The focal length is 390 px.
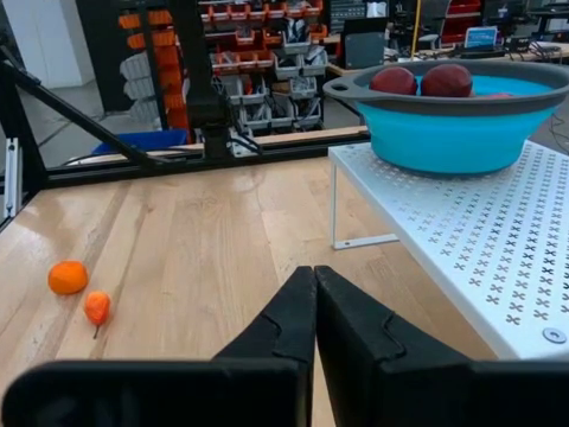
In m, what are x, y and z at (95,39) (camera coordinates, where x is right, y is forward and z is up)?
(-2.091, 4.178, 1.919)

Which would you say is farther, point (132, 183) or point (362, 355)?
point (132, 183)

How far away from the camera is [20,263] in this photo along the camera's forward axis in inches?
20.50

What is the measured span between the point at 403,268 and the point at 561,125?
395.1 centimetres

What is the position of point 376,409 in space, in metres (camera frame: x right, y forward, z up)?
(0.014, 0.057, -0.029)

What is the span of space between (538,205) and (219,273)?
34.0 centimetres

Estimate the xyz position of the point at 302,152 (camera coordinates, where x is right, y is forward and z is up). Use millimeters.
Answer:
(38, 814, 128)

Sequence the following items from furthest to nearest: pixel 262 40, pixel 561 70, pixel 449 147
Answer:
pixel 262 40
pixel 561 70
pixel 449 147

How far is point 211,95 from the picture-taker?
0.712 metres

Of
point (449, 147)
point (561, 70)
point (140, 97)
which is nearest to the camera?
point (449, 147)

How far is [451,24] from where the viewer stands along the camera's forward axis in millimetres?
4050

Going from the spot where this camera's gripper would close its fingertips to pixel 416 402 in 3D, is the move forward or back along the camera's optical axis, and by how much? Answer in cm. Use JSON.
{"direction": "back", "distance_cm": 6.6}

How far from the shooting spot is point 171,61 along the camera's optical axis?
8.471 ft

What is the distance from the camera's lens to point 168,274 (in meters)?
0.482

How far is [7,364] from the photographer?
364 millimetres

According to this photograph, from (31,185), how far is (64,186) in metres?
0.058

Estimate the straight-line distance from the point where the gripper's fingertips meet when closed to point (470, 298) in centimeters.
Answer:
15.1

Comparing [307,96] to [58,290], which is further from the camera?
[307,96]

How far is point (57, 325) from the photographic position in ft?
1.342

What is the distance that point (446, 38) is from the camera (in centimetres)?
393.2

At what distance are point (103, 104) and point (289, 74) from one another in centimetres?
314.2

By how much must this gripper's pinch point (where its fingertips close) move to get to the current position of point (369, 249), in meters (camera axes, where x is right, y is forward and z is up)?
(0.104, 0.400, -0.028)

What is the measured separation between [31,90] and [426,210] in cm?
70.5

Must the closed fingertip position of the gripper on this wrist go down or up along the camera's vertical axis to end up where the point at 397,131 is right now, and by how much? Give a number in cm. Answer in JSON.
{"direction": "up", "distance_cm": 9.2}

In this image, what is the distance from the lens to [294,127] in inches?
98.04

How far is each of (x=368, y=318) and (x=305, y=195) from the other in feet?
1.949

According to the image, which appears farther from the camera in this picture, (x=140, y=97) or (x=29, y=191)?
(x=140, y=97)
